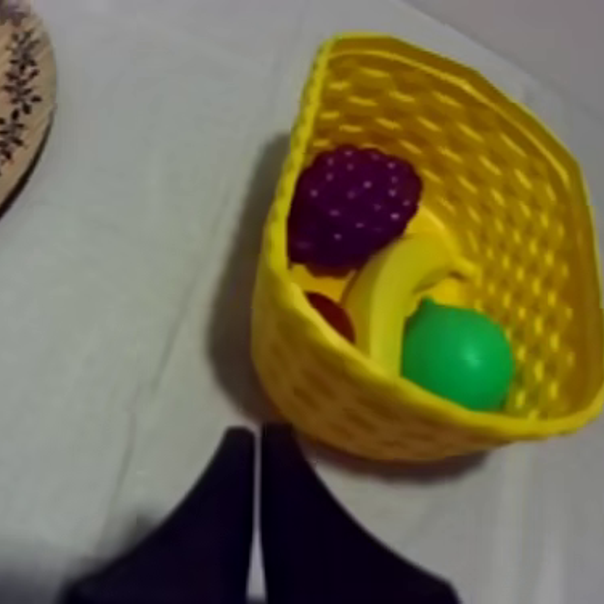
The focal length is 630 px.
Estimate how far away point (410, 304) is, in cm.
34.8
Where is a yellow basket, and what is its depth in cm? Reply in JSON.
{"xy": [535, 193], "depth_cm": 36.6}
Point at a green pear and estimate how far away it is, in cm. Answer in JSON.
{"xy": [458, 354], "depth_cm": 30.3}
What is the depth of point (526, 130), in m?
0.351
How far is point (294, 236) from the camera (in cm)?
34.0
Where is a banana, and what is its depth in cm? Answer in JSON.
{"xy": [407, 285], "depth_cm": 33.7}
